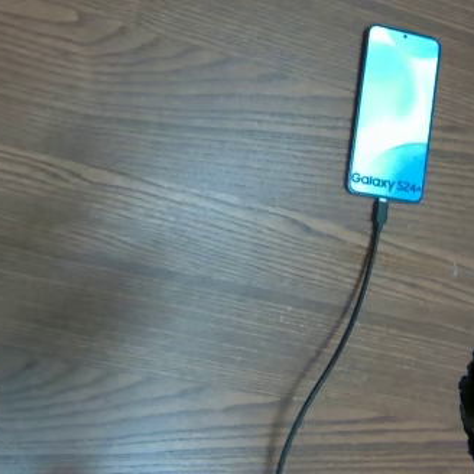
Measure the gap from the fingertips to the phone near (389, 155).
38.1 cm.
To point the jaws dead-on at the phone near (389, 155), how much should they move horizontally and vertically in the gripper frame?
Right by 16.2 cm / down by 6.8 cm.
